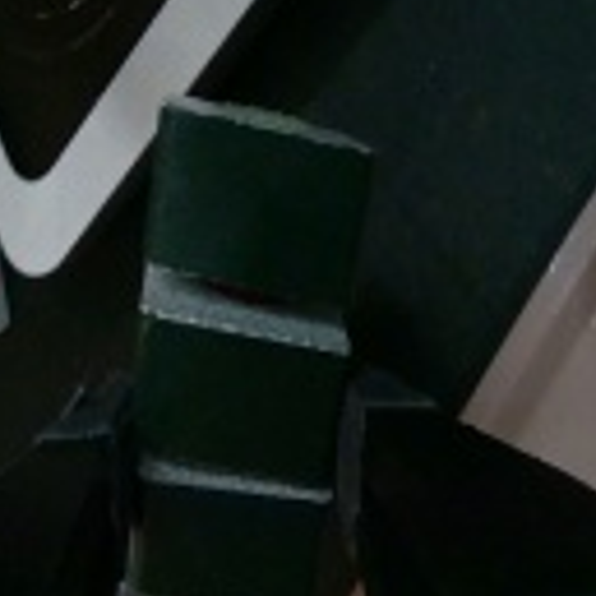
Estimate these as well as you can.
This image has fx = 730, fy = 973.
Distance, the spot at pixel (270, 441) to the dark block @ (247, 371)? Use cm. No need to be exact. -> roughly 1cm
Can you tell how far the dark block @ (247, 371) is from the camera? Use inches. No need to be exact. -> Looks like 5in.
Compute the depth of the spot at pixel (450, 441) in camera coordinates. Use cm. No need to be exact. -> It's roughly 11cm from the lens.
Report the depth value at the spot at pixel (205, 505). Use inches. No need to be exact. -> Roughly 5in.
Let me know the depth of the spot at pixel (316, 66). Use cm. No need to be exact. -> Its depth is about 21cm.
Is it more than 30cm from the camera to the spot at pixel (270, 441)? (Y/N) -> N
